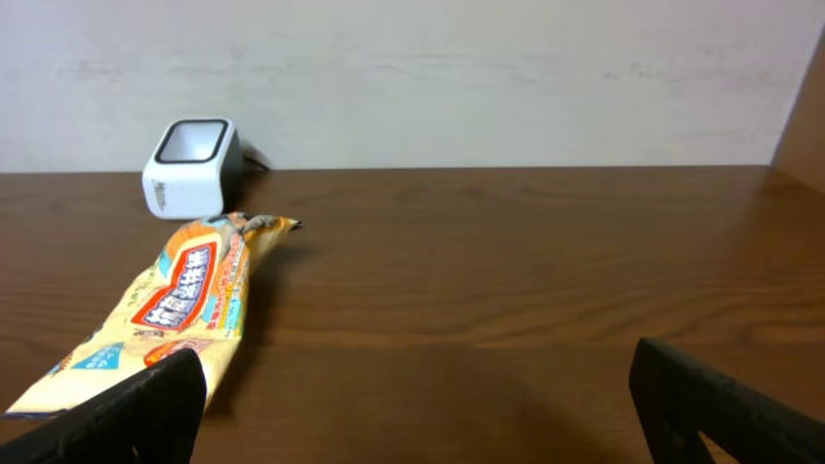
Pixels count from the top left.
Operator: Find the distance between the snack bag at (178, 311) and the camera. Report lengths in centimetres. Number only.
Robot: 30.5
Operator: left/right distance from the fingertips to the snack bag
Report lengths in centimetres. Number only. Count left as positive.
Robot: 17.0
